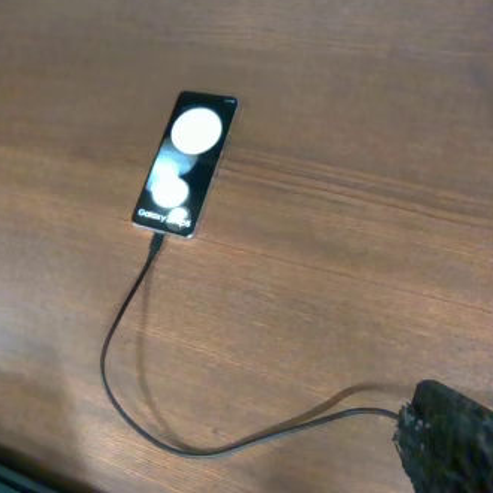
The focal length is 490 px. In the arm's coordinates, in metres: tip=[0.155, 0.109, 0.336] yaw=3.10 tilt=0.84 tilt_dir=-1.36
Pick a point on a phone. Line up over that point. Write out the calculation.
Phone: at (172, 199)
Going straight down, the gripper lands at: (291, 412)
Error right in the picture ≈ -0.107 m
Error up in the picture ≈ 0.206 m
Picture right, in the arm's axes = (cos(yaw), sin(yaw)) = (cos(3.10), sin(3.10)) = (-0.999, 0.042)
Picture up, in the arm's axes = (-sin(yaw), cos(yaw)) = (-0.042, -0.999)
Move = error right × picture right + error up × picture up = -0.107 × (-0.999, 0.042) + 0.206 × (-0.042, -0.999) = (0.098, -0.210) m
Goal = tip + move = (0.155, 0.109) + (0.098, -0.210) = (0.253, -0.101) m
Length of the move = √(0.098² + (-0.210)²) = 0.232 m
Already lined up (within 0.02 m)? 0.232 ≥ 0.02, so no
